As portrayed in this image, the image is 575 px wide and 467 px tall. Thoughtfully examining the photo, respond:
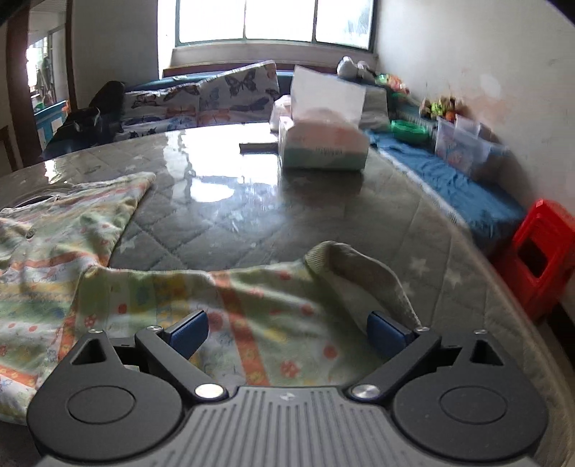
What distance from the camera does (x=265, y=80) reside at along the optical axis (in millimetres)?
1574

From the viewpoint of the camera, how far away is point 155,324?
0.155 meters

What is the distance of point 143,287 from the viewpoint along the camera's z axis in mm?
172

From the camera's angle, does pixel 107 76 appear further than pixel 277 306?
Yes

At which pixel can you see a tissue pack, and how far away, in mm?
(323, 144), 332 mm

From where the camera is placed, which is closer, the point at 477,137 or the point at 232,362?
the point at 232,362

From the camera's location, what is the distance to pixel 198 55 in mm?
1927

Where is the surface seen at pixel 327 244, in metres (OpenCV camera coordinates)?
(0.029, -0.003, 0.193)

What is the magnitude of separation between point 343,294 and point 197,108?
1808 millimetres

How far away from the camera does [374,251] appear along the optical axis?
23.1 cm

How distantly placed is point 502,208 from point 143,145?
1432 millimetres

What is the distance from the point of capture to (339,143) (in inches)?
13.10

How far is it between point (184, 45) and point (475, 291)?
2.902m

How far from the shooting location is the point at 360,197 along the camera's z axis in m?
0.305

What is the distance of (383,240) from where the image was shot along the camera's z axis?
24.4 cm

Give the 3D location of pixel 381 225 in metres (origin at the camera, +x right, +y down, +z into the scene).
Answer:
(0.098, -0.025, 0.265)

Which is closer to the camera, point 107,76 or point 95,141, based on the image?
point 95,141

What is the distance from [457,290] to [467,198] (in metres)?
1.093
